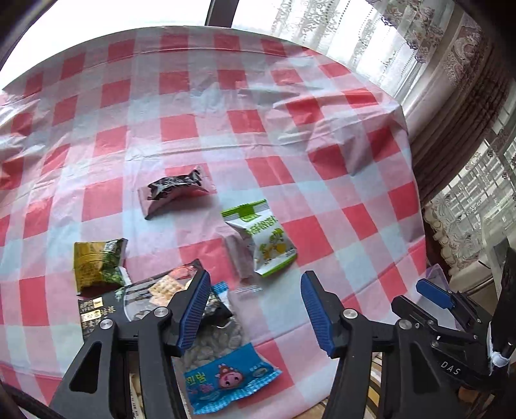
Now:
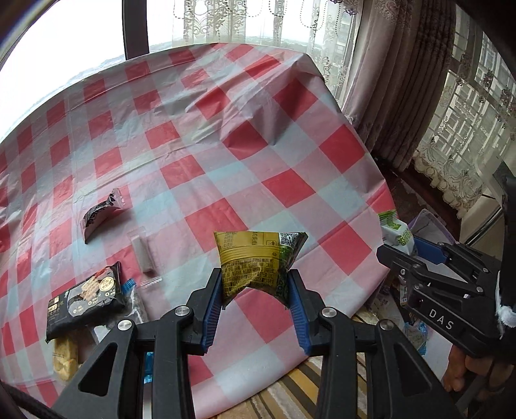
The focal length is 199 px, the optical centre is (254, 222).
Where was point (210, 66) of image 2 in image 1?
[302, 70]
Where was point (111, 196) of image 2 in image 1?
[196, 173]
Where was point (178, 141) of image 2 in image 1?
[263, 136]
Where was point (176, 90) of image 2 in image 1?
[265, 80]
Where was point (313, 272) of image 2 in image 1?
[372, 301]
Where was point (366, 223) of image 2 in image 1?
[406, 268]
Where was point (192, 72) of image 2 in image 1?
[283, 68]
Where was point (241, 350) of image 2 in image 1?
[319, 361]
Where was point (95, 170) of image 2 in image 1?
[160, 131]
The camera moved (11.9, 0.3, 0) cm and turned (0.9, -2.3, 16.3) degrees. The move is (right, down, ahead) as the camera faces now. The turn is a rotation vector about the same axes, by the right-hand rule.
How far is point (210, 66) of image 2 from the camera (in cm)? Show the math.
In image 1: (302, 70)
Lens distortion: too large to triangulate
Depth by eye ≈ 32.7 cm
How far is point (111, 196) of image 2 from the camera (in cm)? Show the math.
In image 1: (196, 173)
Lens distortion: too large to triangulate
Depth by eye ≈ 20.9 cm
